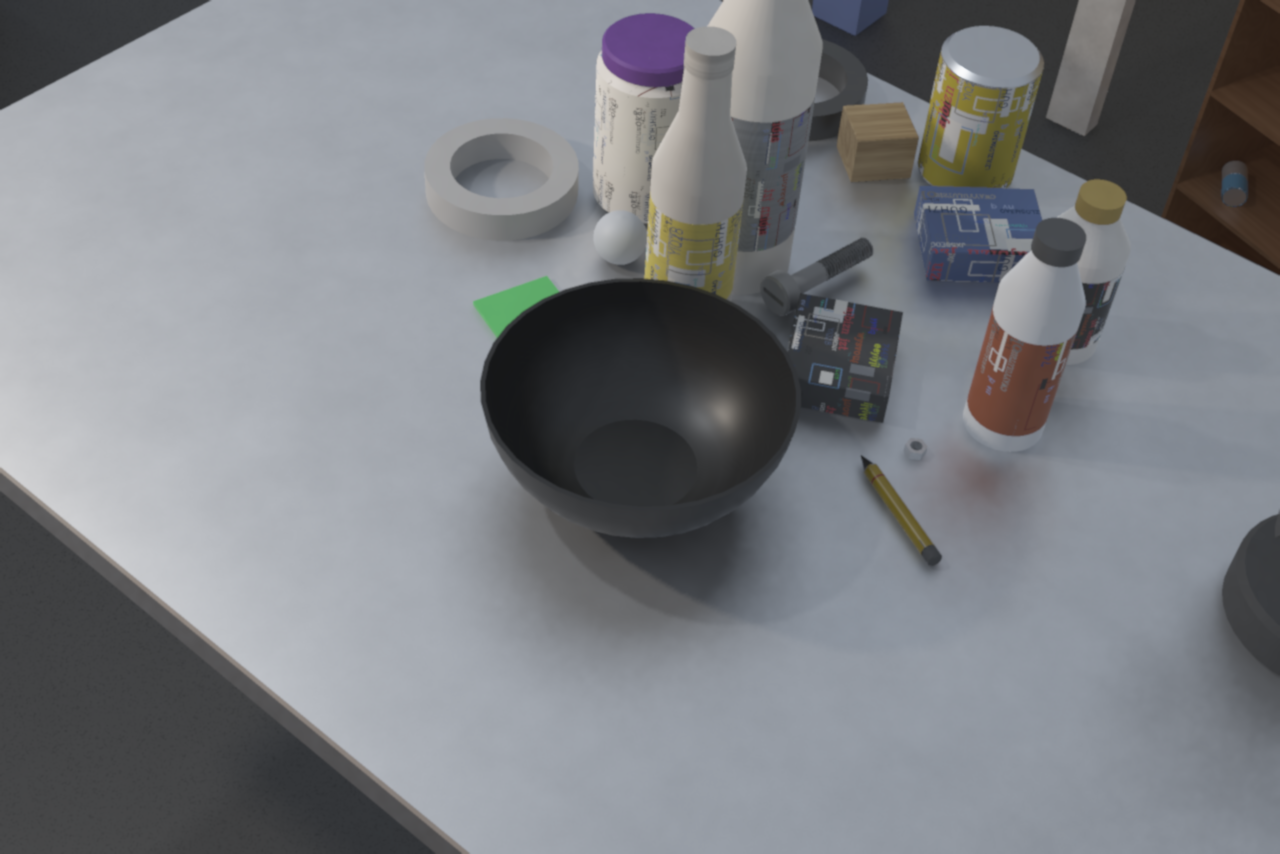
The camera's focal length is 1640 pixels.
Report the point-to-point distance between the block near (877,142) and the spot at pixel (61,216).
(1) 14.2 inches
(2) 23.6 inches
(2) 23.6 inches
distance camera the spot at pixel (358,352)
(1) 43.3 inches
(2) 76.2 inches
(1) 43.3 inches
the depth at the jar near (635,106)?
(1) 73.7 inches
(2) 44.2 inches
(2) 44.2 inches
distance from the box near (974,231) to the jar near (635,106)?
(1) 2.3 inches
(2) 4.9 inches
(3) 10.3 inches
(3) 10.3 inches
